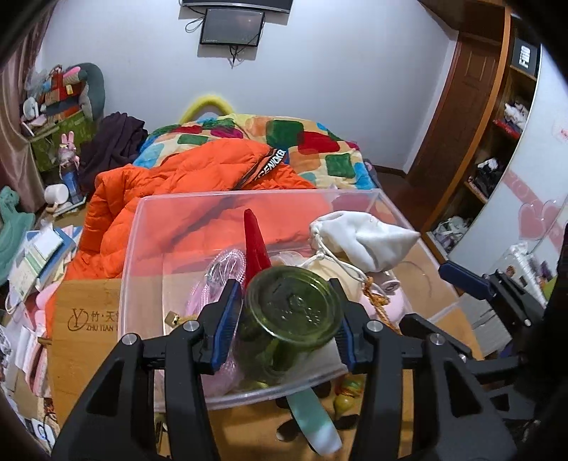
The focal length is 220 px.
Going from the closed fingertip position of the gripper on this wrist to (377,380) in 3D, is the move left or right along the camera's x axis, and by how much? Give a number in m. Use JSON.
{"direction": "right", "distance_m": 0.028}

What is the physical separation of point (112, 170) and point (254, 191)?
28.8cm

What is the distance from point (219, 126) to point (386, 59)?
64.47 inches

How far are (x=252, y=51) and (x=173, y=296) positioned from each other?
1643 mm

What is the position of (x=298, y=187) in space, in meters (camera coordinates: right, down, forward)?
(0.026, -0.076, 0.392)

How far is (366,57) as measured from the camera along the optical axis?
1292 millimetres

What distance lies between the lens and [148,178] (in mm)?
308

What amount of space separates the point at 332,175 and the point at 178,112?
134.5 centimetres

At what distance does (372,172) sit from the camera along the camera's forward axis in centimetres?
155.1

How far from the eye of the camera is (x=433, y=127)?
1730 millimetres

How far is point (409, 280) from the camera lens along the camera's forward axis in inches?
9.43

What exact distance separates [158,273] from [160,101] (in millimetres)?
1631

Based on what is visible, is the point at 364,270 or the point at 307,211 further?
the point at 307,211

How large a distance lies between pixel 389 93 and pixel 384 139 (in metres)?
0.52

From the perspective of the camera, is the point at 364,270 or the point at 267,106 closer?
the point at 364,270

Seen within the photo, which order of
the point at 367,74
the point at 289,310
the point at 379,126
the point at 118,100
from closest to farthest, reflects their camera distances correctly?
the point at 289,310, the point at 118,100, the point at 367,74, the point at 379,126

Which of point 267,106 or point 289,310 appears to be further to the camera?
point 267,106

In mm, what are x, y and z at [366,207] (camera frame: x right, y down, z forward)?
(100, -26, 252)

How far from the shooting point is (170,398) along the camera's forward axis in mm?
40

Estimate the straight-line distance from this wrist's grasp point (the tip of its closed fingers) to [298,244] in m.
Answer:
0.13

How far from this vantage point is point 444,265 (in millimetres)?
149

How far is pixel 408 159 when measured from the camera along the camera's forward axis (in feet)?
7.19

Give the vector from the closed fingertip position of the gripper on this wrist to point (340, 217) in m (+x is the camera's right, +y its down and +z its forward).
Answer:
(0.047, -0.044, 0.046)

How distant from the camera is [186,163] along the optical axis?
276 mm

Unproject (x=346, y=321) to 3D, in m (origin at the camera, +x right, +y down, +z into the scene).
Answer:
(0.026, 0.038, 0.081)

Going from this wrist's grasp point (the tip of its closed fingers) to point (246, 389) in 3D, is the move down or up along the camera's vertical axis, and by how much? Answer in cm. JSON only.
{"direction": "down", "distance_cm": 5.3}

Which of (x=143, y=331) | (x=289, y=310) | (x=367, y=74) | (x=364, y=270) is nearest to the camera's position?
(x=289, y=310)
